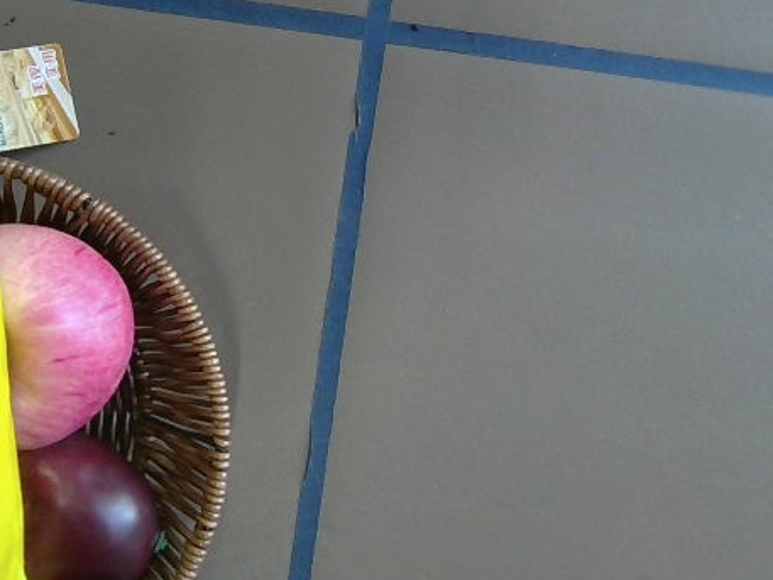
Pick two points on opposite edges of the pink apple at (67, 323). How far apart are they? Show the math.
Real size: about 7.2 cm
Endpoints: (54, 231), (83, 425)
Apparent size = sqrt((83 - 54)^2 + (425 - 231)^2) = 196 px
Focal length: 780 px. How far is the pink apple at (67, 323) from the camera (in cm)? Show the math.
Depth = focal length * real size / apparent size = 780 * 7.2 / 196 = 28.7 cm
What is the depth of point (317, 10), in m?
0.34
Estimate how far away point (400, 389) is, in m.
0.35
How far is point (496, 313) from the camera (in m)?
0.35
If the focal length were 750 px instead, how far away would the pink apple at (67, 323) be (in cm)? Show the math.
Depth = focal length * real size / apparent size = 750 * 7.2 / 196 = 27.6 cm
